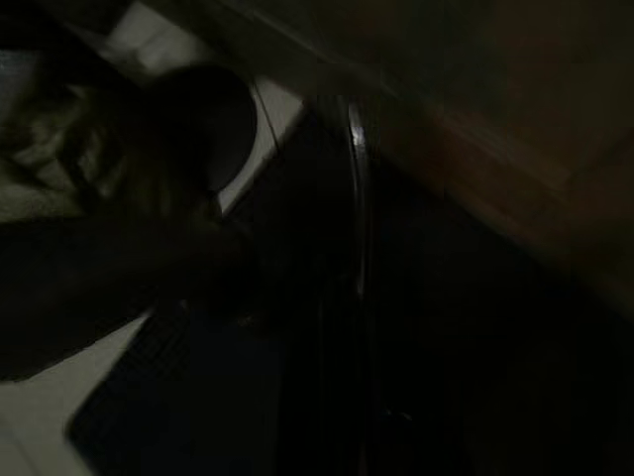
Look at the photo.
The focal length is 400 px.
The camera sees pixel (264, 131) at a depth of 79.6 cm.
Pixel (282, 100) has a depth from the camera of 80.1 cm.
The z-distance from the camera to pixel (508, 230) is 63.6 cm.
Pixel (250, 176) lies at roughly 78.7 cm from the camera.
The distance between the lens and pixel (239, 186) is 78.8 cm.
In the real scene, pixel (239, 186) and pixel (250, 176) are separated by 3.0 cm, point to point.
